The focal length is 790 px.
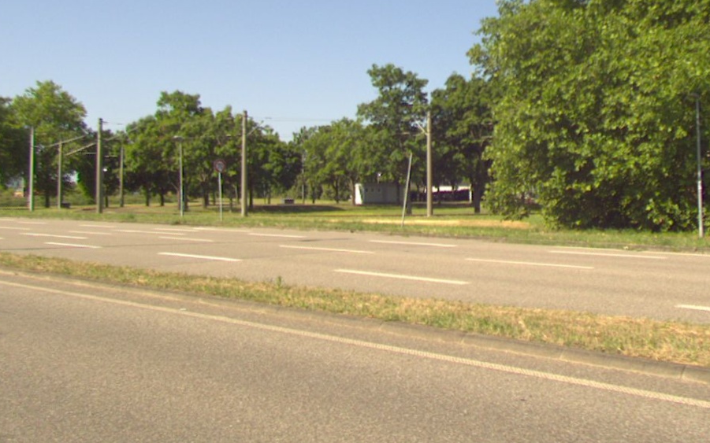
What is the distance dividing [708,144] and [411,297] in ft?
56.0

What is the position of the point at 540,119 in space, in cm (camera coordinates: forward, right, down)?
(2715, 658, -347)

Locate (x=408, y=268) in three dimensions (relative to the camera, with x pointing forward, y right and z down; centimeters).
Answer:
(1644, 114, 94)

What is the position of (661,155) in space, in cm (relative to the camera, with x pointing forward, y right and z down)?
(2548, 1021, -214)

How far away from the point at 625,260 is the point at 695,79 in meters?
8.79

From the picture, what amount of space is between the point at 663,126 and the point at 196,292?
1837 cm

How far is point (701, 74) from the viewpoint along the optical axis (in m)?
24.0

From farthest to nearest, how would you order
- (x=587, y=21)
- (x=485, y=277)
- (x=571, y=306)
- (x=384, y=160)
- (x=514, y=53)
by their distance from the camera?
(x=384, y=160) > (x=587, y=21) > (x=514, y=53) > (x=485, y=277) > (x=571, y=306)

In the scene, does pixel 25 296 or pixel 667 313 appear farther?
pixel 25 296

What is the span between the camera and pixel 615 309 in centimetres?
1024

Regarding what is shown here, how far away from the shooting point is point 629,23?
92.2 feet

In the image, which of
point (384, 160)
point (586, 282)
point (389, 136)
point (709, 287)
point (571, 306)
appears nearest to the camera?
point (571, 306)

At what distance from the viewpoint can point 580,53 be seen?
27201 mm

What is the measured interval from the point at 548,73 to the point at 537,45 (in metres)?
1.22

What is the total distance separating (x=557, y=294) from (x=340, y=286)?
3607 millimetres

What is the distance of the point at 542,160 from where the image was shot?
93.0 ft

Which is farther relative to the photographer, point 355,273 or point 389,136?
point 389,136

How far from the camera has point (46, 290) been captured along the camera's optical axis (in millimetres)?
11750

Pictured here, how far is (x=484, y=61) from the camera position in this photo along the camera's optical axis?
31.0m

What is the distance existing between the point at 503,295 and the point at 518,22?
19256 millimetres

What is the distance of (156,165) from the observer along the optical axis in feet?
233

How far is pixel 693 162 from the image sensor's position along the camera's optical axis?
24.9 m

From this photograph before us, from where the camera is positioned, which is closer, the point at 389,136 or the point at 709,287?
the point at 709,287
